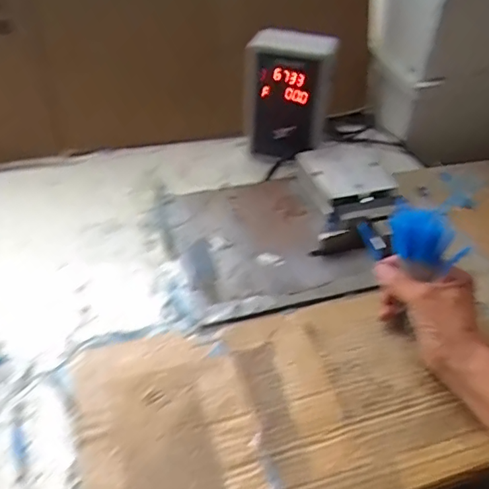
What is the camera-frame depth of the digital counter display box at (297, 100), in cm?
74.8
